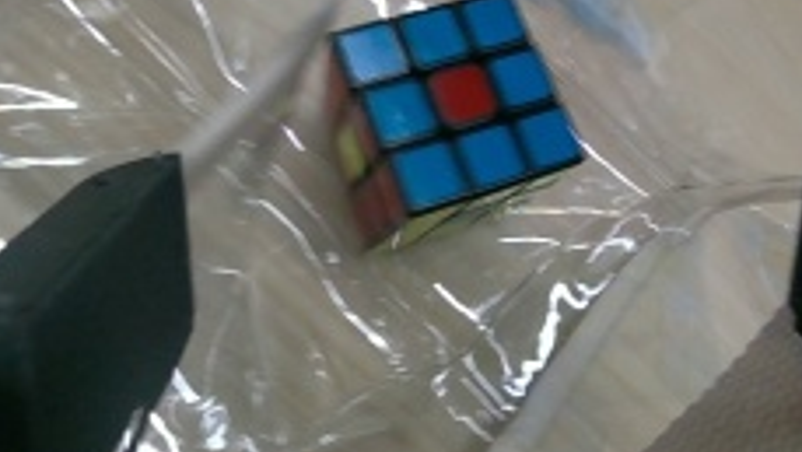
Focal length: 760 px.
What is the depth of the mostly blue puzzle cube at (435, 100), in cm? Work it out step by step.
Actual size ≈ 5.9 cm
Endpoints: (403, 19), (480, 211)
Size in pixels = √((480 − 403)² + (211 − 19)²) = 207 px
Depth = focal length × actual size / size in pixels = 760 × 5.9 / 207 = 21.7 cm
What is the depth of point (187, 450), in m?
0.232
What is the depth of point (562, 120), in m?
0.212
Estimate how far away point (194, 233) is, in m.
0.248
